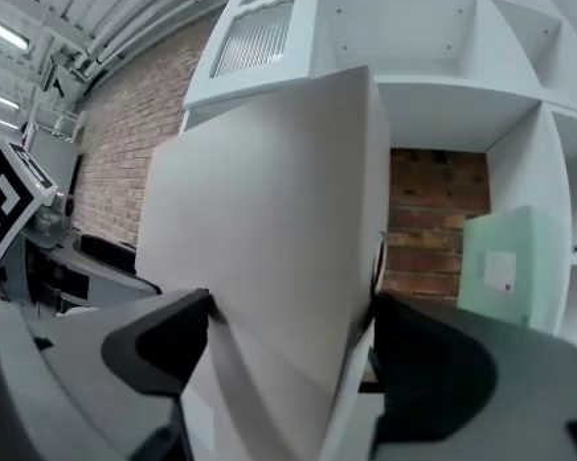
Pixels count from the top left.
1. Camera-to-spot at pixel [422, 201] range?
47.4 cm
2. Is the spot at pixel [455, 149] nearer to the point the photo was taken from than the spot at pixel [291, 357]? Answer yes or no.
no
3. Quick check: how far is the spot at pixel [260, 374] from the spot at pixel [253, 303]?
3.2 cm
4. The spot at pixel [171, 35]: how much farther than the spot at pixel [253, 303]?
95.8 cm
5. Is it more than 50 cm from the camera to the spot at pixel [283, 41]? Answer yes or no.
no
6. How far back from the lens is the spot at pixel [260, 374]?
7.7 cm
